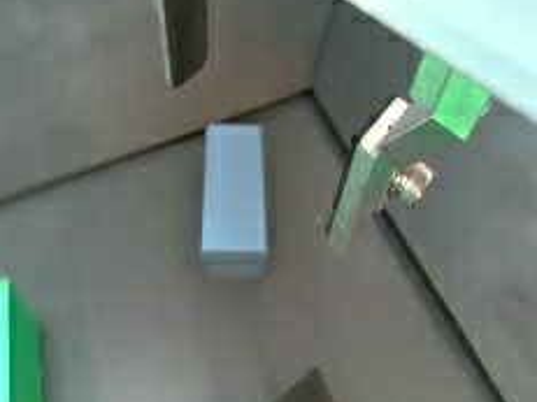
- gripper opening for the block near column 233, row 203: 48 millimetres.
